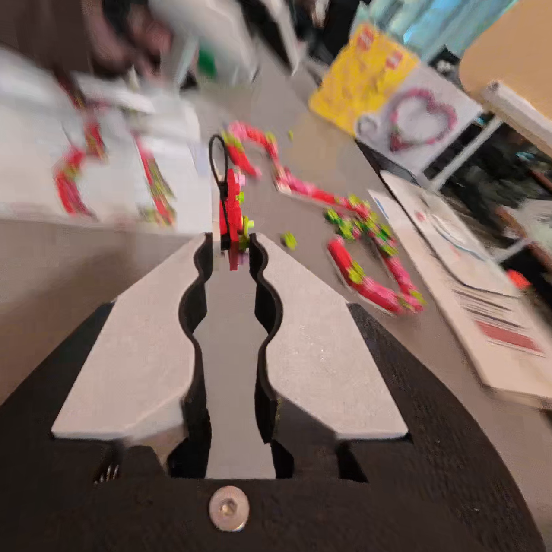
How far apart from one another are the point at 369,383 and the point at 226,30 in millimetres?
153

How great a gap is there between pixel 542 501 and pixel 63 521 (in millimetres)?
344

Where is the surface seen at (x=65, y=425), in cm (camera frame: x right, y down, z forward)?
(-4.0, 2.8, 6.2)

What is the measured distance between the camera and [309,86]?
715 millimetres

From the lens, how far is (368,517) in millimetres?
52

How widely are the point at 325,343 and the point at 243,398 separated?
0.115m

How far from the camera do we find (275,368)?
0.255ft

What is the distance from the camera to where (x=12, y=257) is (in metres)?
0.156

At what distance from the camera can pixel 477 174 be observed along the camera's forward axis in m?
4.572

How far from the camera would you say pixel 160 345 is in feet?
0.263

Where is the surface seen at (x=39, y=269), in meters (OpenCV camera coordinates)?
(-0.120, -0.003, 0.161)

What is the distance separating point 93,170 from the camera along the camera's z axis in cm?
22.2

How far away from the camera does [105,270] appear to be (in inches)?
7.18

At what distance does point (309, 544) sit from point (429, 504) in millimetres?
22

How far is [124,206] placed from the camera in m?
0.219

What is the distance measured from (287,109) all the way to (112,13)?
15.00 inches

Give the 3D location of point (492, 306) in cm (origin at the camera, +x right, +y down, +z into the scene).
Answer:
(26.0, 3.6, 46.5)
